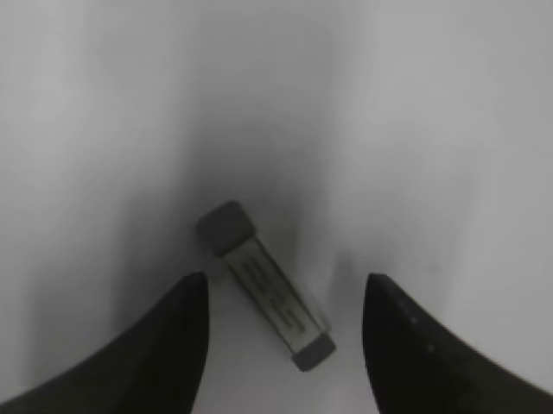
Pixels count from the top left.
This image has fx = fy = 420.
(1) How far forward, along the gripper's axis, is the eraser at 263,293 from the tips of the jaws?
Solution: approximately 2.0 centimeters
